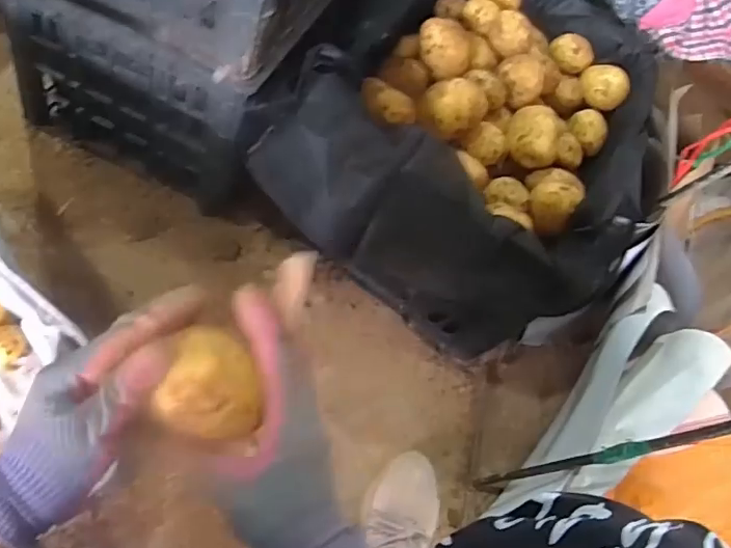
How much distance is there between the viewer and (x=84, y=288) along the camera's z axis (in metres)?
0.777

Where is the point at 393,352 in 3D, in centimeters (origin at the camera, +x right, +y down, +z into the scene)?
(3.9, 10.7, 87.9)

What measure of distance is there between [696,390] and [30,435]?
676 mm

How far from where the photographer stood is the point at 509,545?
1.531ft

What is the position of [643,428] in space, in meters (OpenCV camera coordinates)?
(0.318, 0.152, 0.655)

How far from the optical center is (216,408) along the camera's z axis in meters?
0.315

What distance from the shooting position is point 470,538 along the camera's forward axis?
521 millimetres

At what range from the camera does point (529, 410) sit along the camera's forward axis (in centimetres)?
91.3

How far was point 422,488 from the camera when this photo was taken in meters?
0.763

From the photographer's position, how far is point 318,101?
631 mm

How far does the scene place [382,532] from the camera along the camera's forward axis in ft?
2.337

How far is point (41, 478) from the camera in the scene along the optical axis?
278mm

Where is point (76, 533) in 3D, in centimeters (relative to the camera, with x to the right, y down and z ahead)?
(-33.4, 30.3, 65.2)
